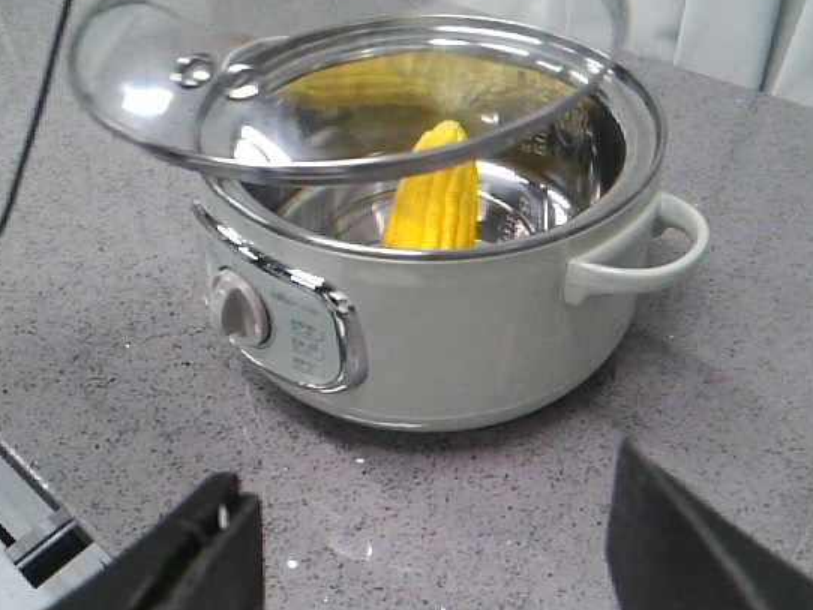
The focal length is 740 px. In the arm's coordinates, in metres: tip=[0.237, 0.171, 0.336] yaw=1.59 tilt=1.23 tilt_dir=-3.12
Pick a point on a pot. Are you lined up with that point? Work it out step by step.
Pot: at (452, 336)
Spot straight below the gripper: below the picture
Offset right in the picture ~ 0.009 m
Offset up in the picture ~ 0.173 m
Picture right, in the arm's axes = (cos(yaw), sin(yaw)) = (cos(1.59), sin(1.59)) = (-0.019, 1.000)
Picture up, in the arm's axes = (-sin(yaw), cos(yaw)) = (-1.000, -0.019)
Move = offset right * picture right + offset up * picture up = 0.009 * (-0.019, 1.000) + 0.173 * (-1.000, -0.019) = (-0.173, 0.006) m
Target = tip + move = (0.237, 0.171) + (-0.173, 0.006) = (0.064, 0.177) m
Distance to move = sqrt((-0.173)**2 + 0.006**2) = 0.173 m
Lined up (within 0.02 m)? 0.173 >= 0.02, so no
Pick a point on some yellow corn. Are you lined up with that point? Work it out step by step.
Yellow corn: at (434, 203)
Spot straight below the gripper: below the picture
Offset right in the picture ~ 0.004 m
Offset up in the picture ~ 0.270 m
Picture right, in the arm's axes = (cos(yaw), sin(yaw)) = (cos(1.59), sin(1.59)) = (-0.019, 1.000)
Picture up, in the arm's axes = (-sin(yaw), cos(yaw)) = (-1.000, -0.019)
Move = offset right * picture right + offset up * picture up = 0.004 * (-0.019, 1.000) + 0.270 * (-1.000, -0.019) = (-0.270, -0.001) m
Target = tip + move = (0.237, 0.171) + (-0.270, -0.001) = (-0.033, 0.170) m
Distance to move = sqrt((-0.270)**2 + (-0.001)**2) = 0.270 m
Lined up (within 0.02 m)? 0.270 >= 0.02, so no
